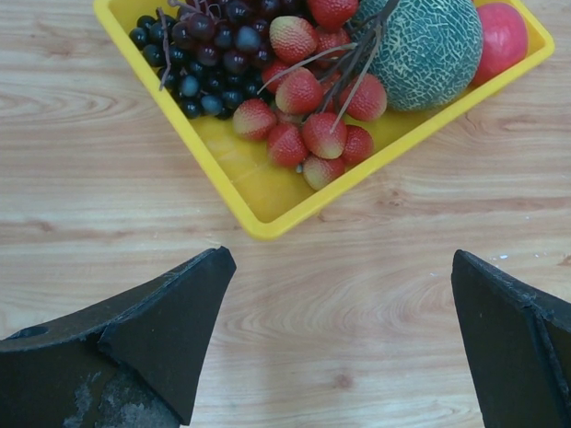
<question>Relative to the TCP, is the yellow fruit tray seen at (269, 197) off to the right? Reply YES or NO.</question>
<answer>NO</answer>
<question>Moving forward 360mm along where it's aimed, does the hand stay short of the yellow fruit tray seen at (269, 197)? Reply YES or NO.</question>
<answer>NO</answer>
